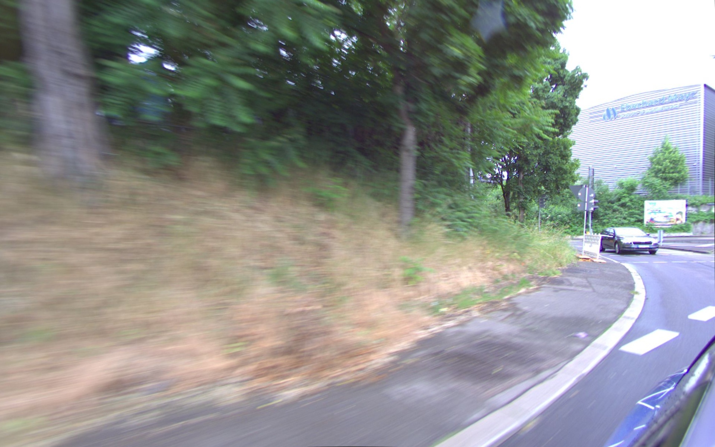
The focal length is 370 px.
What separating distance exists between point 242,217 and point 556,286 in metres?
6.99

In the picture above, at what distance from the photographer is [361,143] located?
1071cm

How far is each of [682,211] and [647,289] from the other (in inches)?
1684

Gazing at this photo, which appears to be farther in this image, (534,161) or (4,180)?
(534,161)

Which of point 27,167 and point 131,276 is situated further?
point 27,167

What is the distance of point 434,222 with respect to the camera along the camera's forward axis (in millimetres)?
8165

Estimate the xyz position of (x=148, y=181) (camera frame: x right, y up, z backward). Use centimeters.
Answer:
(-296, 52, -536)

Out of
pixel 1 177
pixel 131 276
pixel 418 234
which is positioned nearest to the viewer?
pixel 131 276

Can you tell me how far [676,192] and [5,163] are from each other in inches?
2231

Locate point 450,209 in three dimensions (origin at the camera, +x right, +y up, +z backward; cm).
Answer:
(222, 21, -840)

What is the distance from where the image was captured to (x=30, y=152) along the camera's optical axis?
391cm

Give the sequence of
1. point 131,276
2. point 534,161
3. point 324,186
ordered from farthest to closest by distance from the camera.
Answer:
point 534,161, point 324,186, point 131,276

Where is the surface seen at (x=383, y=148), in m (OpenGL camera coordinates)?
(0.89, 1.99, -10.72)

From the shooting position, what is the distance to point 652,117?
157 feet

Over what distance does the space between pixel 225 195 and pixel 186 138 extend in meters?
1.20

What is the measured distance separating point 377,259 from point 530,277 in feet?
17.6

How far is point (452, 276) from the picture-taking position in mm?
7028

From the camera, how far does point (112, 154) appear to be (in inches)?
195

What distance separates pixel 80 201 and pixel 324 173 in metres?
4.60

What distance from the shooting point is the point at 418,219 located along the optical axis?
7874 millimetres

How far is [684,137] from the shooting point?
45222mm

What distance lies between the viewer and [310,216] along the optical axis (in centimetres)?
662

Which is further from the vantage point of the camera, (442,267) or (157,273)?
(442,267)
